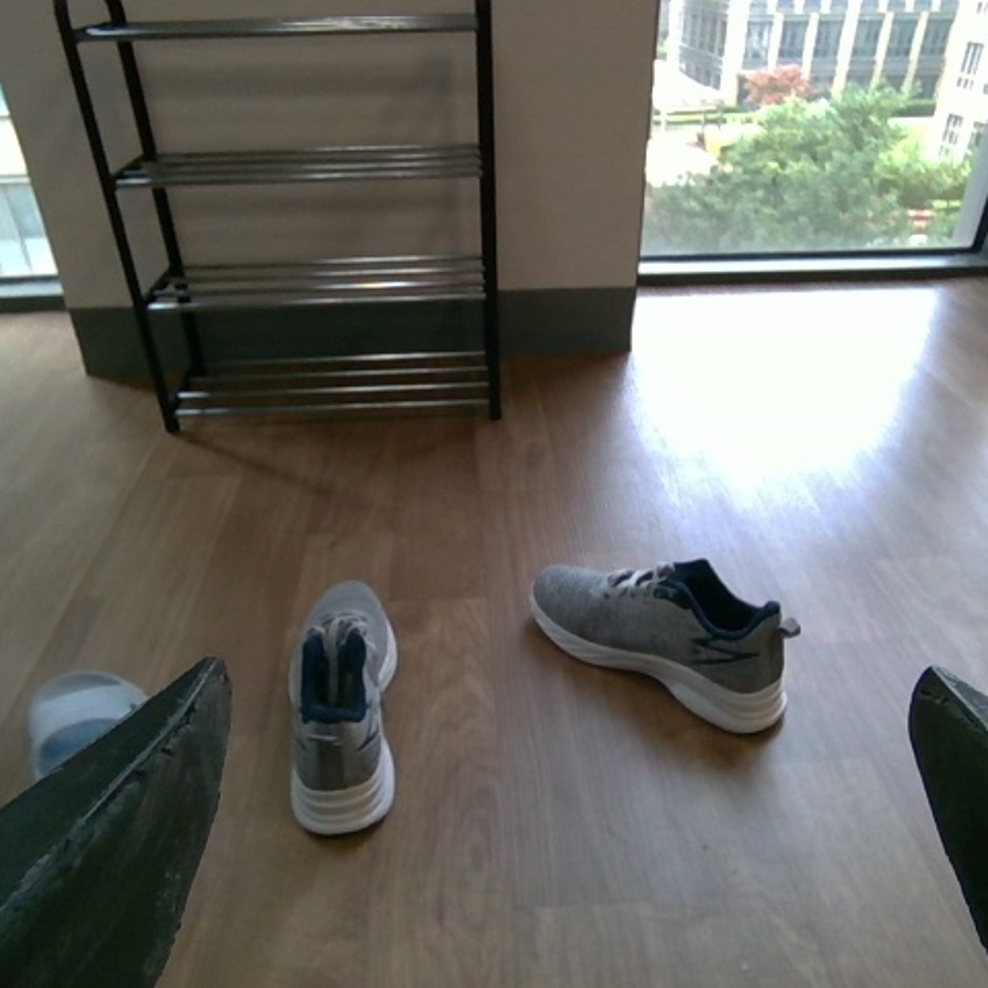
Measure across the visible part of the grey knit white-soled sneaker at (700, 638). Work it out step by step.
Physical size: about 24.3 cm
Endpoints: (554, 566), (781, 678)
Size in pixels = sqrt((781 - 554)^2 + (678 - 566)^2) = 253 px
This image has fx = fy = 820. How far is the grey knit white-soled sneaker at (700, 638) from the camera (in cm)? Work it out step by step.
Distance = focal length * physical size / size in pixels = 820 * 24.3 / 253 = 78.8 cm
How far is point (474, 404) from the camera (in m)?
1.28
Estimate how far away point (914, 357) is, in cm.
146.1
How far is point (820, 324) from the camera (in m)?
1.59
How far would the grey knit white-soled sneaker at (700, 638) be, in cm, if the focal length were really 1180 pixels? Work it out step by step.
Distance = focal length * physical size / size in pixels = 1180 * 24.3 / 253 = 113.3 cm
